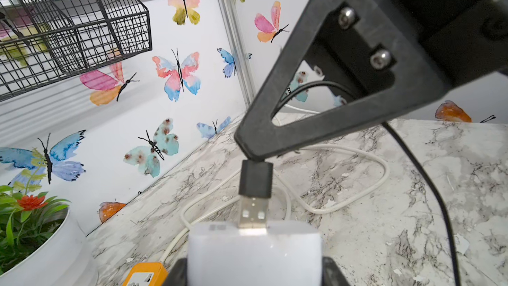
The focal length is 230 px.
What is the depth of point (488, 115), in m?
0.48
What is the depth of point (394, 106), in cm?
7.7
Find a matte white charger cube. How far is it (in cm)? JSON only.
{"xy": [253, 271], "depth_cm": 7.4}
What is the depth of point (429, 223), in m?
0.30
